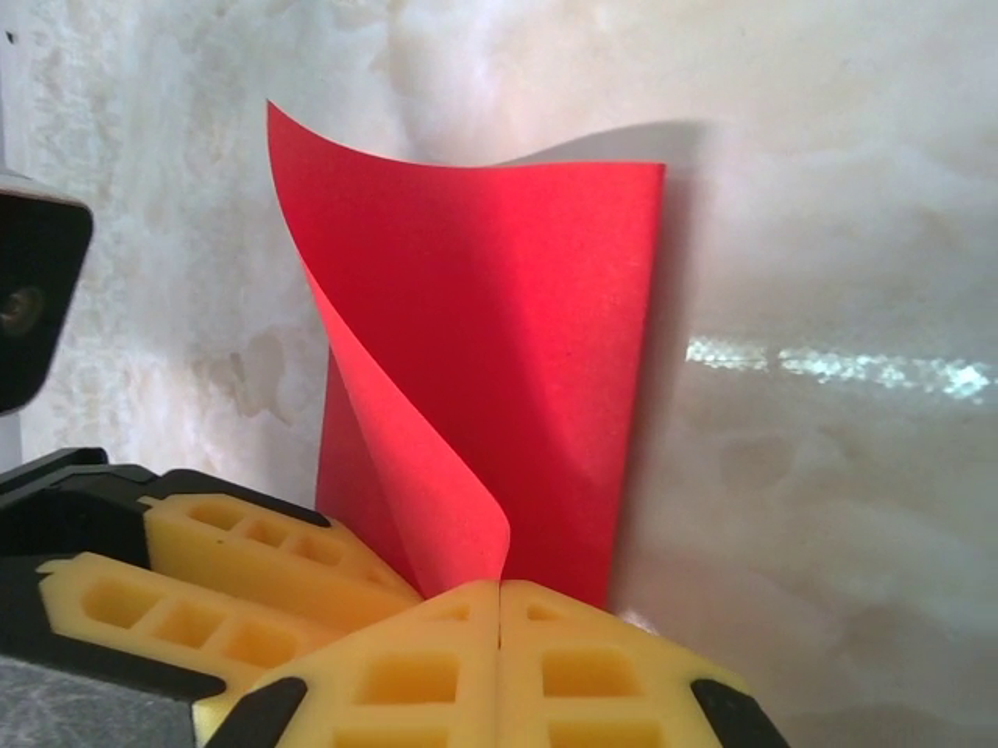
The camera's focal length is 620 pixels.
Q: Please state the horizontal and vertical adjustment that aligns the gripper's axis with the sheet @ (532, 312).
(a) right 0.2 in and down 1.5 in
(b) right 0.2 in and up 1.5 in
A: (b) right 0.2 in and up 1.5 in
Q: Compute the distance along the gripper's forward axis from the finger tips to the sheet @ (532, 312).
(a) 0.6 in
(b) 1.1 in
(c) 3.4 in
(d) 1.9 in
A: (b) 1.1 in
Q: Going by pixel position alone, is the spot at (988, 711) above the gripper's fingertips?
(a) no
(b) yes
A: (a) no
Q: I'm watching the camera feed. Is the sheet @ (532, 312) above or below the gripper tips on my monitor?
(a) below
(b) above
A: (b) above
